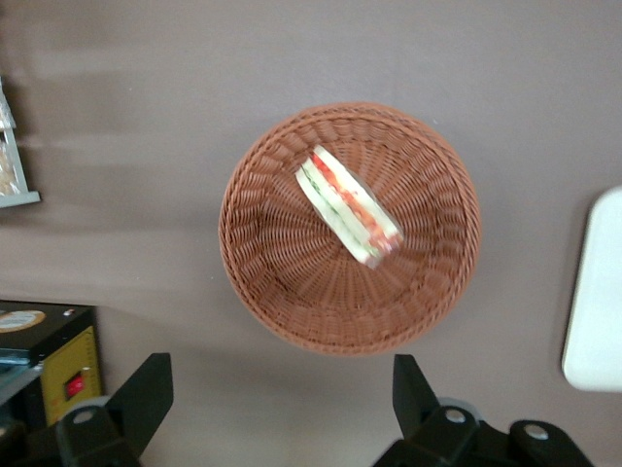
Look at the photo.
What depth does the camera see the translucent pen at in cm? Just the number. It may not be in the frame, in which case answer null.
null
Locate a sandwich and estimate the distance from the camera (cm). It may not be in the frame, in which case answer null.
(349, 206), 37.3 cm
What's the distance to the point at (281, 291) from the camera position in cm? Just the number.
48.8
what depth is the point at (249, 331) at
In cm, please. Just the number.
52.0
